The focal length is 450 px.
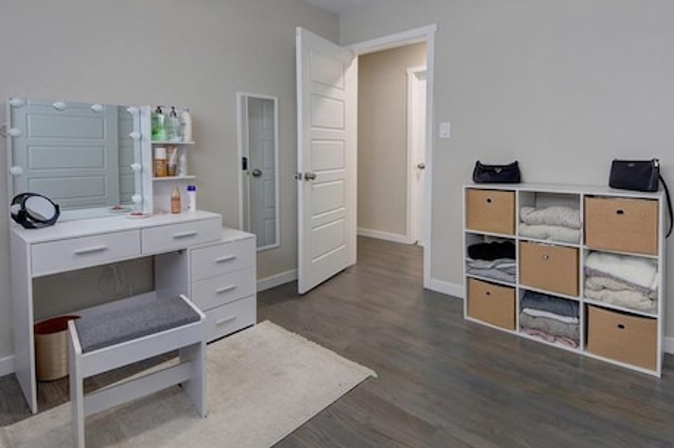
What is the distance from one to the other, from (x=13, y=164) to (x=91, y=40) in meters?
0.81

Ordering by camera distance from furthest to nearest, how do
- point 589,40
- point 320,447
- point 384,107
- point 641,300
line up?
point 384,107 > point 589,40 > point 641,300 > point 320,447

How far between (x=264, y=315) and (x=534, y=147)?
2149 millimetres

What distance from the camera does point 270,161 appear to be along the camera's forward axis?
3659mm

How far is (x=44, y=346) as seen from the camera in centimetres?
227

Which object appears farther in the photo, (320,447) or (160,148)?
(160,148)

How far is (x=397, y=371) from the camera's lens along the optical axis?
234 cm

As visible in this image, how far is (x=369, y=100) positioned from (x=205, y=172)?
302 cm

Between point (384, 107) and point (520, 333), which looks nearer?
point (520, 333)

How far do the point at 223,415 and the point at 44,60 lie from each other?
2.03 metres

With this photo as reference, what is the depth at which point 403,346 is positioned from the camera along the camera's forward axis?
104 inches

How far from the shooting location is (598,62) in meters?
2.67

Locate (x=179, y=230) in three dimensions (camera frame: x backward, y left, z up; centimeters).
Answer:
(-255, 88, -4)

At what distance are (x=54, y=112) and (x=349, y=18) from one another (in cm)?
259

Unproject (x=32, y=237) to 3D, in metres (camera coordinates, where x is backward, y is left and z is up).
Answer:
(-2.09, 1.38, -0.06)

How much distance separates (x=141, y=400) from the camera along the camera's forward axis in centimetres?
208

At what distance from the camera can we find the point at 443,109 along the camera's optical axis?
345 cm

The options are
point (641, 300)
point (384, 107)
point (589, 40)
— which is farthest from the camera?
point (384, 107)

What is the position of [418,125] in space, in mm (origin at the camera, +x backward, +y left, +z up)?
(-5404, -978, 1183)

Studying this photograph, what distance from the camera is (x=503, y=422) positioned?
1899 millimetres

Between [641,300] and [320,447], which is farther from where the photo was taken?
[641,300]

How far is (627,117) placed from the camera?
2571mm

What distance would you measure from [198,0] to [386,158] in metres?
3.05
